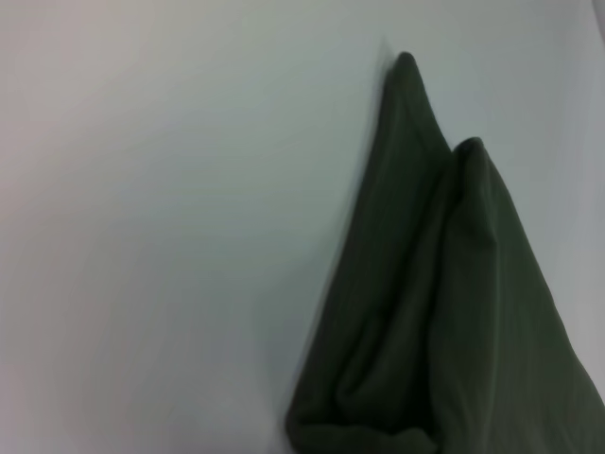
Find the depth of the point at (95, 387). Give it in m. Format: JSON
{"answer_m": 0.133}

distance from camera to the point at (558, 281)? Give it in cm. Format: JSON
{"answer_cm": 47.6}

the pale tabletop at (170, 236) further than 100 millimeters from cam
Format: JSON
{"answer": true}

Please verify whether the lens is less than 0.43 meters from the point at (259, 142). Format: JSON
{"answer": true}

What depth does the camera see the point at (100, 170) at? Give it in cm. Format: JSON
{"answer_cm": 14.3}

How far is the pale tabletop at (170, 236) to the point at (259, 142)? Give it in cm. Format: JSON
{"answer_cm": 5.3}

